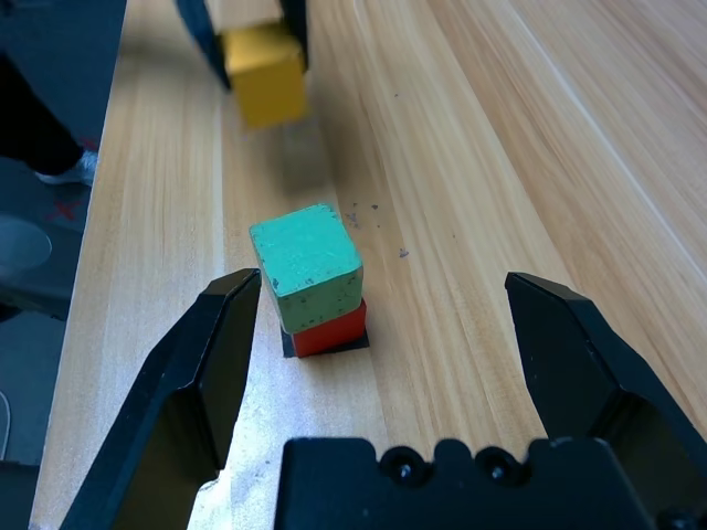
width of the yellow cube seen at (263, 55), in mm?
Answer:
Probably around 40 mm.
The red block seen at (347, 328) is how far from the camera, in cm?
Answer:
23.6 cm from the camera.
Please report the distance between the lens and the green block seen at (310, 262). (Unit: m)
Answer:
About 0.193 m from the camera.
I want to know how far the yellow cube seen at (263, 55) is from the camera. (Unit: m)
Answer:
The camera is 0.234 m from the yellow cube seen at (263, 55).
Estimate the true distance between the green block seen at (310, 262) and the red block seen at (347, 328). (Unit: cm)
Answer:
About 5.8 cm.
